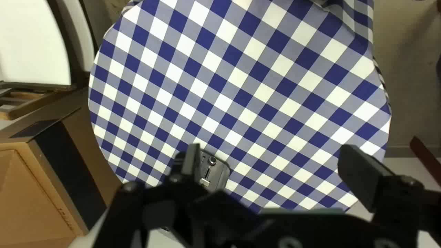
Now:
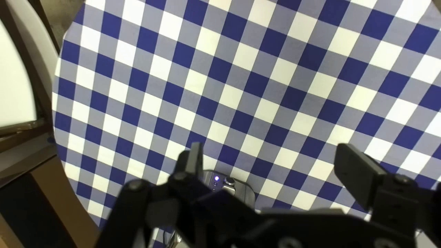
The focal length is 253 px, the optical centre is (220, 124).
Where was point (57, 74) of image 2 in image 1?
[95, 62]
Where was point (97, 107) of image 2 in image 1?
[123, 91]
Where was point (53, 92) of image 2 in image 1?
[91, 74]
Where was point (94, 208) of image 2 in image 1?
[113, 159]
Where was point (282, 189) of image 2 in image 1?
[250, 171]
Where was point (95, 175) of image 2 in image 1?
[116, 137]
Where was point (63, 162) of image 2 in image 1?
[93, 124]
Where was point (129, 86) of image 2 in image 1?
[148, 81]
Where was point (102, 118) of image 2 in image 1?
[126, 99]
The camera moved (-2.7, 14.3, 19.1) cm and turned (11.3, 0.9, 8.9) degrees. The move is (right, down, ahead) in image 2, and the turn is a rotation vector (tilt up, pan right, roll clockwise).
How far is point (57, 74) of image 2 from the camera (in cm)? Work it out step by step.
Same point in image 1: (95, 62)
Lens distortion: small
With the camera's turn undone = (95, 62) rotated by (-11.3, -0.9, -8.9) degrees = (89, 133)
Parallax in y = 133 - 74 = 59 px
Pixels from centre = 133 - 124 = 9 px
Depth = (focal length * move down - pixels from centre * move ahead) / parallax = (253 * 14.3 - 9 * 19.1) / 59 = (3617.9 - 171.9) / 59 = 3446 / 59 = 58.4 cm
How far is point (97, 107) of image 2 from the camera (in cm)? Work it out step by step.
Same point in image 1: (123, 91)
Lens distortion: small
With the camera's turn undone = (123, 91) rotated by (-11.3, -0.9, -8.9) degrees = (118, 157)
Parallax in y = 157 - 107 = 50 px
Pixels from centre = 157 - 124 = 33 px
Depth = (focal length * move down - pixels from centre * move ahead) / parallax = (253 * 14.3 - 33 * 19.1) / 50 = (3617.9 - 630.3) / 50 = 2987.6 / 50 = 59.8 cm
